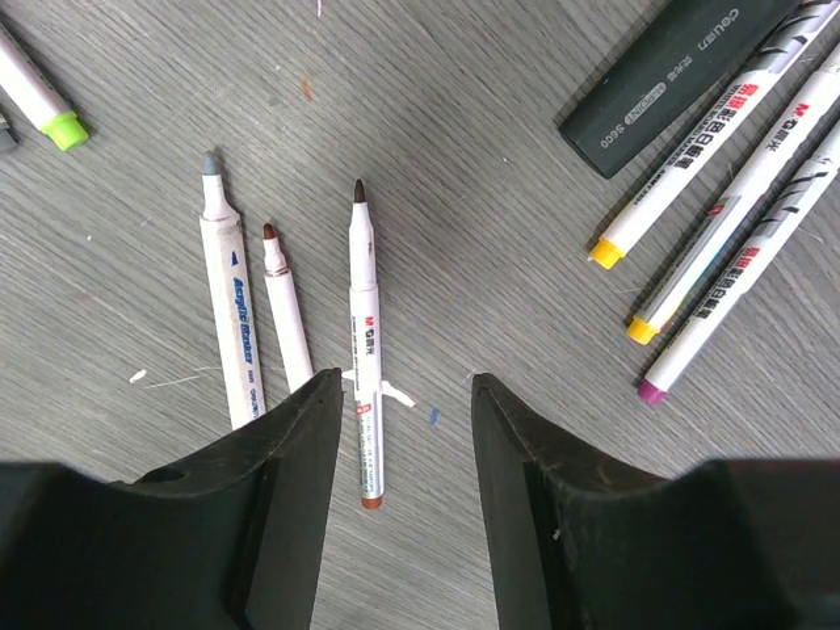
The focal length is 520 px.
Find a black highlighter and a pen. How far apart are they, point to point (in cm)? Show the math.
Black highlighter: at (696, 40), depth ≈ 14.3 cm
Pen: at (219, 222), depth ≈ 16.0 cm
Difference in the image plane ≈ 14.7 cm
Depth difference = 16.0 − 14.3 = 1.7 cm
Distance = √(difference in the image plane² + depth difference²) = √(14.7² + 1.7²) = 14.8 cm
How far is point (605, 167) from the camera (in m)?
0.16
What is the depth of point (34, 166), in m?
0.16
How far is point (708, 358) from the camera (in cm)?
20.5
